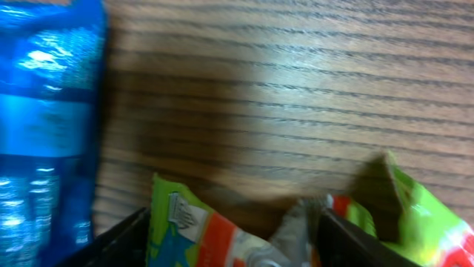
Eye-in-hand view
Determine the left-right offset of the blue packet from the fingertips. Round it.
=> Left 0.05 m.
